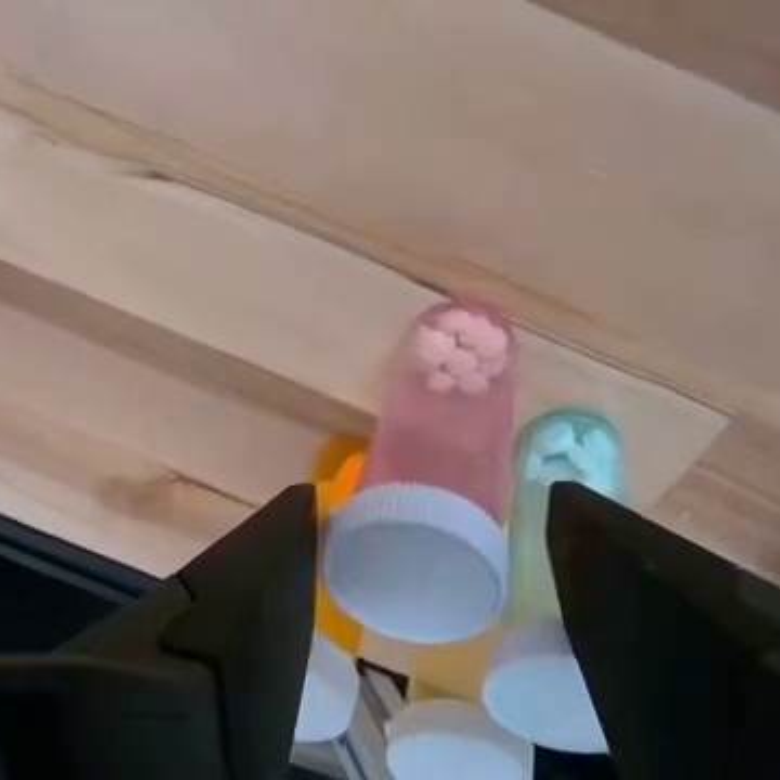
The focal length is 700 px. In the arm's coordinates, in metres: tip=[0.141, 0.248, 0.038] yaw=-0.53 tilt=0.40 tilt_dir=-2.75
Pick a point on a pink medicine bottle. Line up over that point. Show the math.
Pink medicine bottle: pixel (434, 464)
Where the gripper would land: (446, 508)
Gap right in the picture: about -0.004 m
Gap up in the picture: about 0.000 m
Picture right, in the arm's axes = (cos(yaw), sin(yaw)) = (cos(-0.53), sin(-0.53)) = (0.863, -0.506)
Picture up, in the arm's axes = (-sin(yaw), cos(yaw)) = (0.506, 0.863)
Move = gap right * picture right + gap up * picture up = -0.004 * (0.863, -0.506) + 0.000 * (0.506, 0.863) = (-0.003, 0.002) m
Goal = tip + move = (0.141, 0.248) + (-0.003, 0.002) = (0.138, 0.250) m
Distance to move = sqrt((-0.003)^2 + 0.002^2) = 0.004 m
Lined up to begin with (within 0.02 m)? 0.004 < 0.02, so yes
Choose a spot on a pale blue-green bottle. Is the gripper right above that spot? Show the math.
Pale blue-green bottle: pixel (564, 464)
Where the gripper would land: (446, 508)
Gap right in the picture: about 0.019 m
Gap up in the picture: about -0.023 m (as if seen from straight overhead; perspective puts the point's pixel above the landing spot)
Picture right, in the arm's axes = (cos(yaw), sin(yaw)) = (cos(-0.53), sin(-0.53)) = (0.863, -0.506)
Picture up, in the arm's axes = (-sin(yaw), cos(yaw)) = (0.506, 0.863)
Move = gap right * picture right + gap up * picture up = 0.019 * (0.863, -0.506) + (-0.023) * (0.506, 0.863) = (0.005, -0.029) m
Goal = tip + move = (0.141, 0.248) + (0.005, -0.029) = (0.146, 0.219) m
Distance to move = sqrt(0.005^2 + (-0.029)^2) = 0.029 m
Lined up (within 0.02 m)? 0.029 >= 0.02, so no
